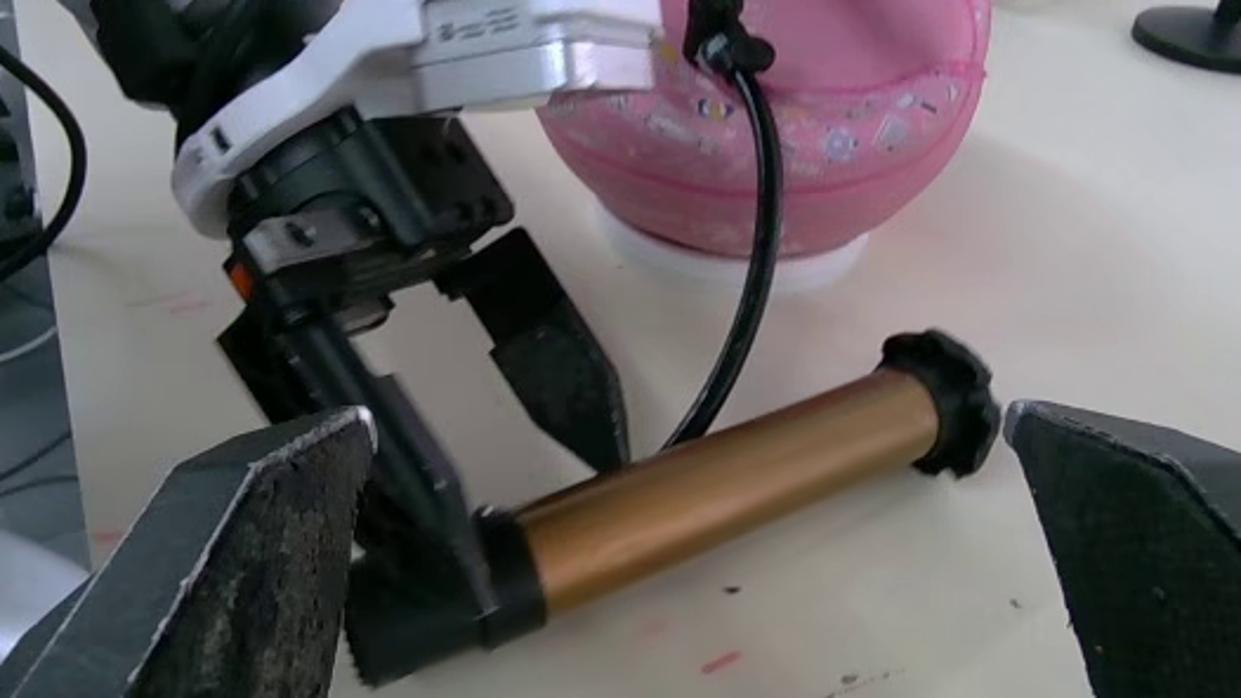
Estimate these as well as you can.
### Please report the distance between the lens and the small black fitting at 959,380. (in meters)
~0.269 meters

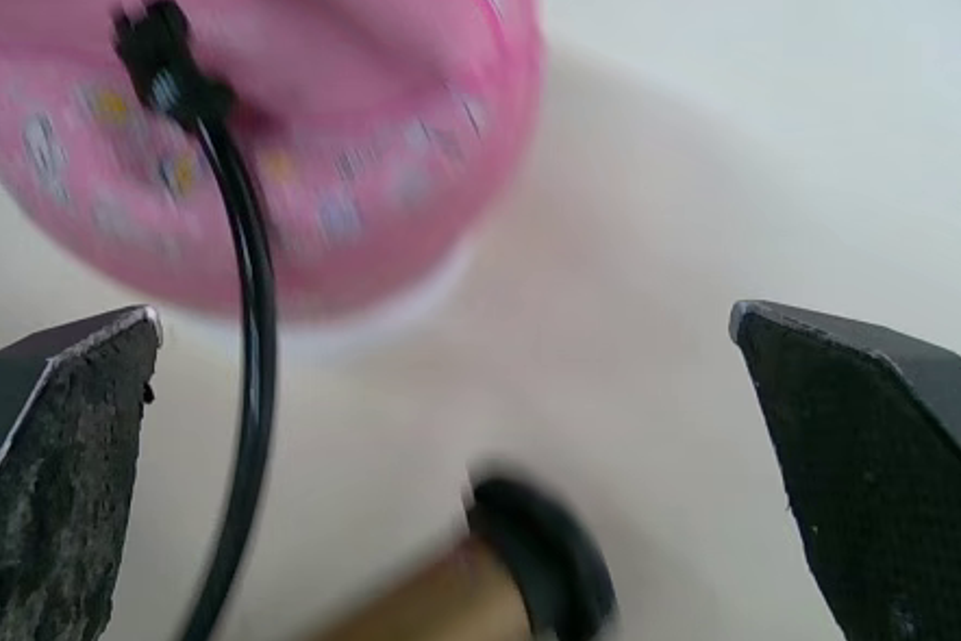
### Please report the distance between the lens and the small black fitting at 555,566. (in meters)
~0.190 meters

